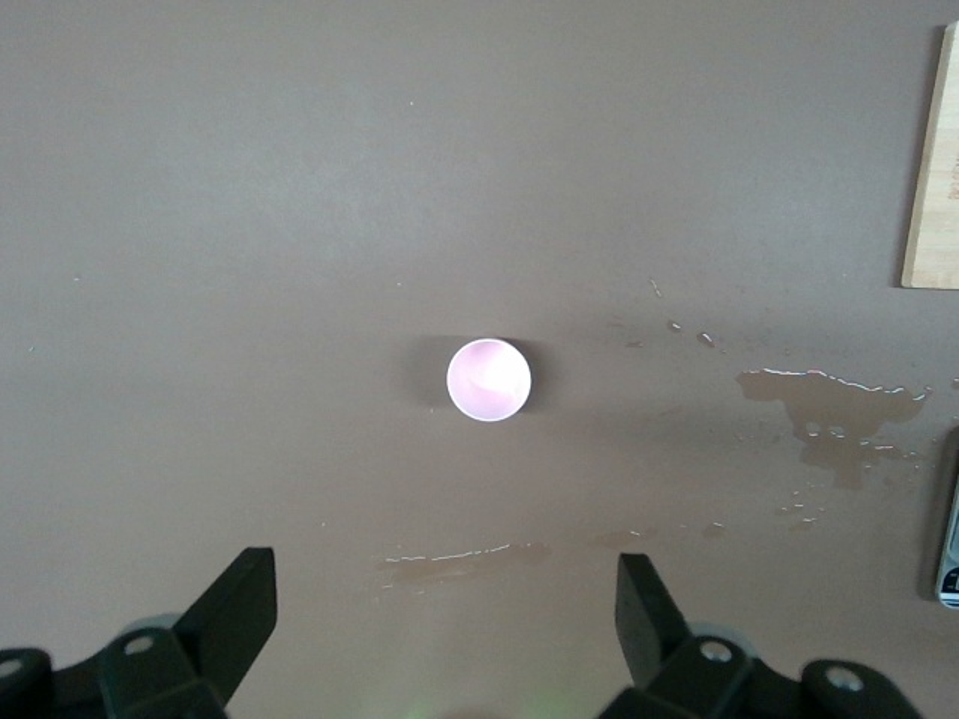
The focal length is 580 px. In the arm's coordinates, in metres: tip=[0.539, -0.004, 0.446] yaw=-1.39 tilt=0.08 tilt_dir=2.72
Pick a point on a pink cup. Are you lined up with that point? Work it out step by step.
Pink cup: at (487, 375)
Going straight down, the gripper lands at: (493, 362)
Gap right in the image: about -0.006 m
Gap up in the image: about -0.013 m
Image right, in the arm's axes = (cos(yaw), sin(yaw)) = (cos(-1.39), sin(-1.39)) = (0.180, -0.984)
Image up, in the arm's axes = (-sin(yaw), cos(yaw)) = (0.984, 0.180)
Move = gap right * image right + gap up * image up = -0.006 * (0.180, -0.984) + (-0.013) * (0.984, 0.180) = (-0.014, 0.004) m
New position = tip + move = (0.539, -0.004) + (-0.014, 0.004) = (0.525, 0.000) m
Length of the move = sqrt((-0.014)^2 + 0.004^2) = 0.015 m
Lined up (within 0.02 m)? 0.015 < 0.02, so yes
